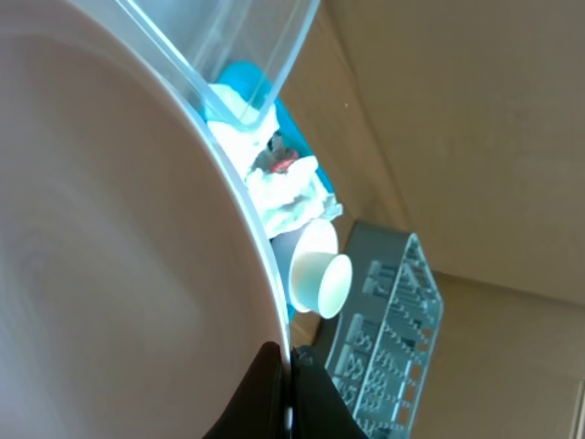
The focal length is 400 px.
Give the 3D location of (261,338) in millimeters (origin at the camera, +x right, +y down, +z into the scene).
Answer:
(-9, 34, 113)

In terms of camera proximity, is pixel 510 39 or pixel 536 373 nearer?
pixel 510 39

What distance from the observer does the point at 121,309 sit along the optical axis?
0.119m

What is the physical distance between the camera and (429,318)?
96.6 cm

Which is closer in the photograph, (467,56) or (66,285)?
(66,285)

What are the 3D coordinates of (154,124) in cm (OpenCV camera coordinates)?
(-3.8, -2.6, 10.7)

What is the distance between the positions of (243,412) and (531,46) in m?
0.541

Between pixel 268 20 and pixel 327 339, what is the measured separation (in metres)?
0.475

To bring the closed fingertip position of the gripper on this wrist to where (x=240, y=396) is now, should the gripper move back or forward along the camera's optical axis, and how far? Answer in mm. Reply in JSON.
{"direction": "back", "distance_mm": 29}

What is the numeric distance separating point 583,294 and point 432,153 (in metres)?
0.630

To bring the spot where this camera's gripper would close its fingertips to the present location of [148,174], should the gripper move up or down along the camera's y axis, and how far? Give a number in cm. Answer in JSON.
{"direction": "up", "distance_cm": 4.7}

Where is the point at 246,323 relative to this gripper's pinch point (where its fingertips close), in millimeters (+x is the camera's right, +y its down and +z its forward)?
(-11, -4, 19)

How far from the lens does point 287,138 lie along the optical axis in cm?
47.8

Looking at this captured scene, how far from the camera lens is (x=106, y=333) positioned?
120 millimetres

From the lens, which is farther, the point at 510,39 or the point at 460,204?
the point at 460,204

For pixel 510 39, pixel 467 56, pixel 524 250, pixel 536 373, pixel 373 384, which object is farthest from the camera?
pixel 536 373

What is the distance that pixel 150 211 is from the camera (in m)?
0.115

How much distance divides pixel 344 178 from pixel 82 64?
1.870 ft

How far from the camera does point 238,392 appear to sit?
0.068 m

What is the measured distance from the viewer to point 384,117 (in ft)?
2.221

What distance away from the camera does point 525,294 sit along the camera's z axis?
115.3 cm

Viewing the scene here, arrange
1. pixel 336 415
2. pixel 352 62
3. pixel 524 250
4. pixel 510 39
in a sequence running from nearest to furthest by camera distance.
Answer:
1. pixel 336 415
2. pixel 510 39
3. pixel 352 62
4. pixel 524 250

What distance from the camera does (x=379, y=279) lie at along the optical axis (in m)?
0.662

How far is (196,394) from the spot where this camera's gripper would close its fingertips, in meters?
0.040

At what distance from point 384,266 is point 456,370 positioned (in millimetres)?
700

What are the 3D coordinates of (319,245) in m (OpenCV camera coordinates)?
(0.035, 0.033, 0.506)

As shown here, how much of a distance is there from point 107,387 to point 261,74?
1.172ft
